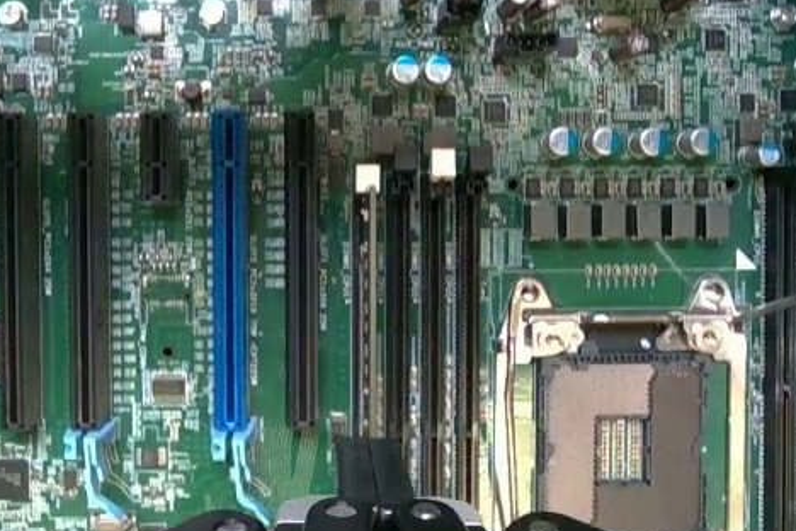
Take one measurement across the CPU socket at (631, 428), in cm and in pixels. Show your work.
Actual span: about 7.7 cm
Edges: (496, 430), (747, 427)
Apparent span = sqrt((747 - 496)^2 + (430 - 427)^2) = 251 px
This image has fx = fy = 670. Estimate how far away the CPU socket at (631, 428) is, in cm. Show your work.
Distance = focal length * actual span / apparent span = 670 * 7.7 / 251 = 20.6 cm
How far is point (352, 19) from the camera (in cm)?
19.9
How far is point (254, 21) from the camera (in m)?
0.199
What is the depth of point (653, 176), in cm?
20.2
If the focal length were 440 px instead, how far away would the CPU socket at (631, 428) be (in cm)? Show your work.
Distance = focal length * actual span / apparent span = 440 * 7.7 / 251 = 13.5 cm
